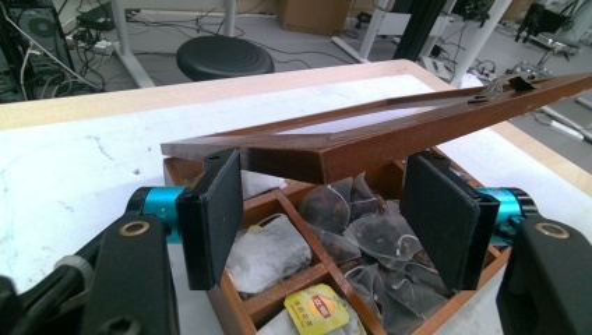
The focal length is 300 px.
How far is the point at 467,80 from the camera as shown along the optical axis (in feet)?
7.85

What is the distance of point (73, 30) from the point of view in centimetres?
168.3

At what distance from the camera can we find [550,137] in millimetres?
2196

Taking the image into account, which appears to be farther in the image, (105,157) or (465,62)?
(465,62)

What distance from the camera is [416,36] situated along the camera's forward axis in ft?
4.38

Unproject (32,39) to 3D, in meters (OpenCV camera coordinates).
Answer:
(-1.072, -0.520, 1.225)

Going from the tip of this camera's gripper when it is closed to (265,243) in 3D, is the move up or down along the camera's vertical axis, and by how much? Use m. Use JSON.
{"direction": "down", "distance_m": 0.042}

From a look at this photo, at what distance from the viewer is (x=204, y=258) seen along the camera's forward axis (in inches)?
2.79

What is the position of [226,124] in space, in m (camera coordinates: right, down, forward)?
(-0.082, -0.051, 0.360)

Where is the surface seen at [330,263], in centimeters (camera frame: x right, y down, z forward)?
(2.2, 6.2, 19.6)

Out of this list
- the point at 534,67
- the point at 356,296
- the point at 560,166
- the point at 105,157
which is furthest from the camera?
the point at 534,67

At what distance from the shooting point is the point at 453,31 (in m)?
3.48

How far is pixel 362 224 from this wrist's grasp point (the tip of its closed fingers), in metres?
0.13

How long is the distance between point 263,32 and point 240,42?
147.8 cm

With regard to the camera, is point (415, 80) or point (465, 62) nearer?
point (415, 80)

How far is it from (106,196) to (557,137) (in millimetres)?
2882

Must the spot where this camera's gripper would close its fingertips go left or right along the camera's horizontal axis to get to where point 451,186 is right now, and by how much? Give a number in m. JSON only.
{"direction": "right", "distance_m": 0.028}

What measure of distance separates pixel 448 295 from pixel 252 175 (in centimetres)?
16.5

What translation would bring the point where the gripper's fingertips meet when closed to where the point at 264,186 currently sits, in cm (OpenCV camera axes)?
(-3.4, 0.7, 11.8)

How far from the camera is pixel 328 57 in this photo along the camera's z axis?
233.9 cm

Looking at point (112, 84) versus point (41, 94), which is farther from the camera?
point (112, 84)

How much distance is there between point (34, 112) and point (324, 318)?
1.221 ft

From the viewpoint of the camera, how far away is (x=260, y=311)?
6.55 inches

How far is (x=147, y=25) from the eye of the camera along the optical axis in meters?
2.04

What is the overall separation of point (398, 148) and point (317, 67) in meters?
2.20

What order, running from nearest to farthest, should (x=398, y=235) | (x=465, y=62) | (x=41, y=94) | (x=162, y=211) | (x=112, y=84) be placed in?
(x=162, y=211)
(x=398, y=235)
(x=41, y=94)
(x=112, y=84)
(x=465, y=62)

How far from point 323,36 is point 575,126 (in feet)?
6.97
